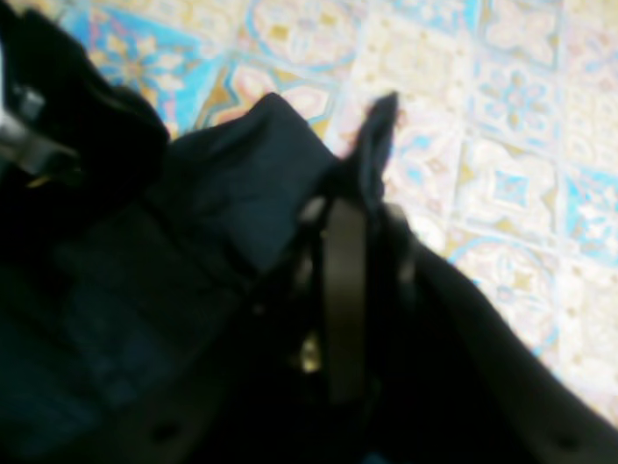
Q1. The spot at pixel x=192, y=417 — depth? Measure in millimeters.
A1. The spot at pixel x=192, y=417 sits about 61 mm away.

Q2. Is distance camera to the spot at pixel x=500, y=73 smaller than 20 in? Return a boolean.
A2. true

